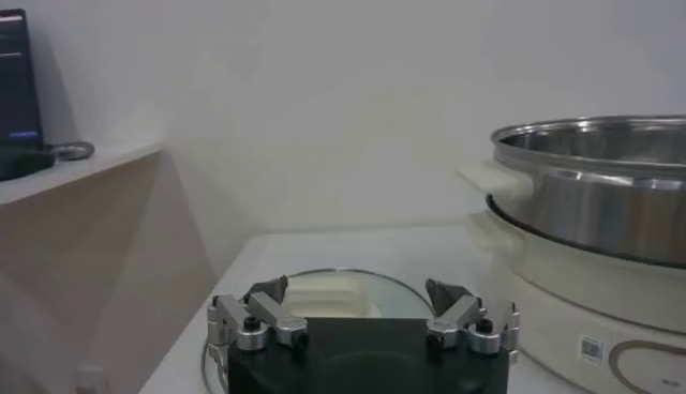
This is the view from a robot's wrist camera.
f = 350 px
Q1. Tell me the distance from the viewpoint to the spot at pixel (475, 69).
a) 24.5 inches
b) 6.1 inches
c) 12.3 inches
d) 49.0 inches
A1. a

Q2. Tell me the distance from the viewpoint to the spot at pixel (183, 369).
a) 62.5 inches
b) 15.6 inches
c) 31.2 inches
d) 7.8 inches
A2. b

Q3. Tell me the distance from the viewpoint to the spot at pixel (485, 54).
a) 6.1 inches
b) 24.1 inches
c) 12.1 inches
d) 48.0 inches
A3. b

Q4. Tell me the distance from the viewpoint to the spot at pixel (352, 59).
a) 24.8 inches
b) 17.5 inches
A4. a

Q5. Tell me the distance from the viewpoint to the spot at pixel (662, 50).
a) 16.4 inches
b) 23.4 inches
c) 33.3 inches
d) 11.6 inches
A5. b

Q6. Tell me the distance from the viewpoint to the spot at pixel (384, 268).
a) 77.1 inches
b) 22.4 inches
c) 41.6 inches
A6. b

